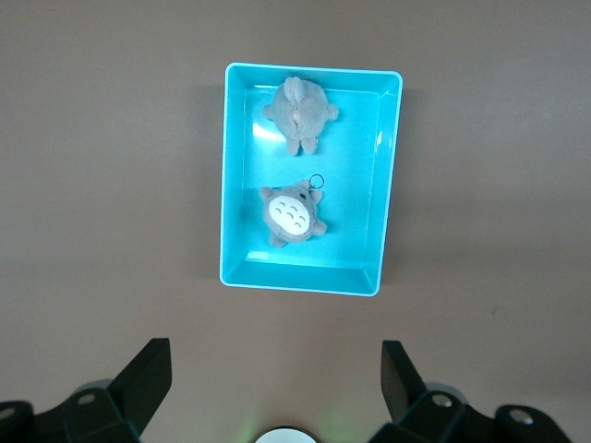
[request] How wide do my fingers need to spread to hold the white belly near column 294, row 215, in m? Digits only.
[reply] 0.048
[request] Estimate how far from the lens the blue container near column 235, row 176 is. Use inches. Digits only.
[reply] 22.2
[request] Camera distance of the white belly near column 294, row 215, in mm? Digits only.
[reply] 549
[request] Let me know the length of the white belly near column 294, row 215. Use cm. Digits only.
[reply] 7.0
